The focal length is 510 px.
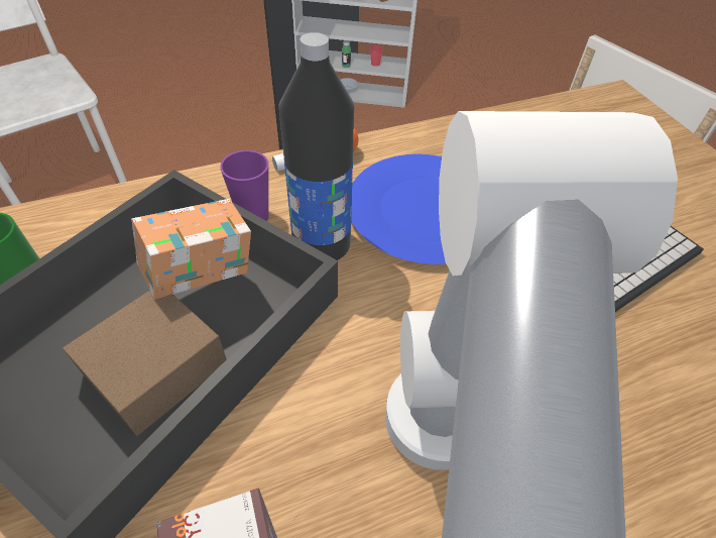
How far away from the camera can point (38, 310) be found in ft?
2.183

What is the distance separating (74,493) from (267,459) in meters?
0.199

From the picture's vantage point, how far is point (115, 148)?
2.421 meters

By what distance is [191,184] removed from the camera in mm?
745

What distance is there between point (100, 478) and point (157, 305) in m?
0.196

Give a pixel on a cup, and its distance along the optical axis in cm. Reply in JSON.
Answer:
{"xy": [248, 189], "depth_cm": 72.9}

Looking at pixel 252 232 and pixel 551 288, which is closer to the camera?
pixel 551 288

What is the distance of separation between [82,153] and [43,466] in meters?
2.186

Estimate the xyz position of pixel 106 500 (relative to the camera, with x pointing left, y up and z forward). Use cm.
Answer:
(22.9, -21.1, 47.0)

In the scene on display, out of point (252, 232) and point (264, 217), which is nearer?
point (252, 232)

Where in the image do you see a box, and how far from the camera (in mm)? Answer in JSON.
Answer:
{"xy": [147, 357], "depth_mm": 572}

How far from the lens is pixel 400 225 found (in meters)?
0.805

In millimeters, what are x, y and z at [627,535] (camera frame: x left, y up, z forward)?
(-281, -277, 526)

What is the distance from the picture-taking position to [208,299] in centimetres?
70.3

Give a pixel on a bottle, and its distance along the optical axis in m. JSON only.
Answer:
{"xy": [318, 150], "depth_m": 0.601}

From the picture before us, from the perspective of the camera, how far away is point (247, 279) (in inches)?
28.65

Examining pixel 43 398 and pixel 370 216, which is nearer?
pixel 43 398

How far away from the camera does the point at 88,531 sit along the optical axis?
0.469 metres

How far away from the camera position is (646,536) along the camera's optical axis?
0.526 metres

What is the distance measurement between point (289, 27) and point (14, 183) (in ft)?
4.515
